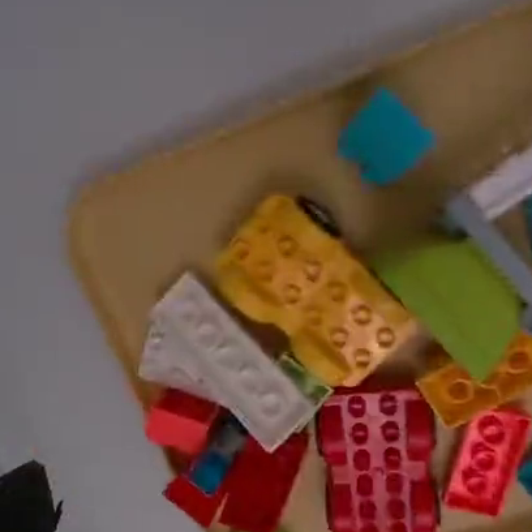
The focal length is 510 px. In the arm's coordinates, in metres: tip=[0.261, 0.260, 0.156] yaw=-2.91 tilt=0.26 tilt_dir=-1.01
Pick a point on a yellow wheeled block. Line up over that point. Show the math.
Yellow wheeled block: pixel (314, 292)
Going straight down, the gripper lands at: (328, 305)
Error right in the picture ≈ -0.006 m
Error up in the picture ≈ 0.005 m
Picture right, in the arm's axes = (cos(yaw), sin(yaw)) = (cos(-2.91), sin(-2.91)) = (-0.973, -0.230)
Picture up, in the arm's axes = (-sin(yaw), cos(yaw)) = (0.230, -0.973)
Move = error right * picture right + error up * picture up = -0.006 * (-0.973, -0.230) + 0.005 * (0.230, -0.973) = (0.007, -0.003) m
New position = tip + move = (0.261, 0.260) + (0.007, -0.003) = (0.268, 0.257) m
Distance to move = sqrt(0.007^2 + (-0.003)^2) = 0.008 m
Lined up to begin with (within 0.02 m)? 0.008 < 0.02, so yes
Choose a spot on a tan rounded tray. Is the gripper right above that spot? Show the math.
Tan rounded tray: pixel (151, 226)
Going straight down, the gripper lands at: (328, 305)
Error right in the picture ≈ -0.094 m
Error up in the picture ≈ 0.037 m
Picture right, in the arm's axes = (cos(yaw), sin(yaw)) = (cos(-2.91), sin(-2.91)) = (-0.973, -0.230)
Picture up, in the arm's axes = (-sin(yaw), cos(yaw)) = (0.230, -0.973)
Move = error right * picture right + error up * picture up = -0.094 * (-0.973, -0.230) + 0.037 * (0.230, -0.973) = (0.100, -0.014) m
New position = tip + move = (0.261, 0.260) + (0.100, -0.014) = (0.361, 0.246) m
Distance to move = sqrt(0.100^2 + (-0.014)^2) = 0.101 m
Lined up (within 0.02 m)? 0.101 >= 0.02, so no
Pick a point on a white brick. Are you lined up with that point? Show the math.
White brick: pixel (234, 361)
Going straight down, the gripper lands at: (328, 305)
Error right in the picture ≈ -0.047 m
Error up in the picture ≈ -0.030 m
Picture right, in the arm's axes = (cos(yaw), sin(yaw)) = (cos(-2.91), sin(-2.91)) = (-0.973, -0.230)
Picture up, in the arm's axes = (-sin(yaw), cos(yaw)) = (0.230, -0.973)
Move = error right * picture right + error up * picture up = -0.047 * (-0.973, -0.230) + (-0.030) * (0.230, -0.973) = (0.039, 0.040) m
New position = tip + move = (0.261, 0.260) + (0.039, 0.040) = (0.300, 0.300) m
Distance to move = sqrt(0.039^2 + 0.040^2) = 0.056 m
Lined up (within 0.02 m)? 0.056 >= 0.02, so no
